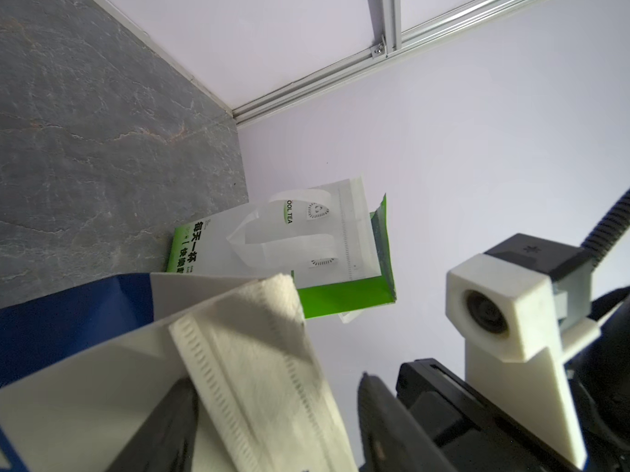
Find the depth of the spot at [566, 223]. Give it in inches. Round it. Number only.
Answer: 25
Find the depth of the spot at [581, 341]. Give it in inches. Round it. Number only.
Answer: 5
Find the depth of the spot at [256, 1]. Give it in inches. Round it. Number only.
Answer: 19
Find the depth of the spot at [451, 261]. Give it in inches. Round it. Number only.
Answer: 26
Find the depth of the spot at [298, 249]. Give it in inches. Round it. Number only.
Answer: 12
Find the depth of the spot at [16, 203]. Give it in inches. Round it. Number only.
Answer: 9
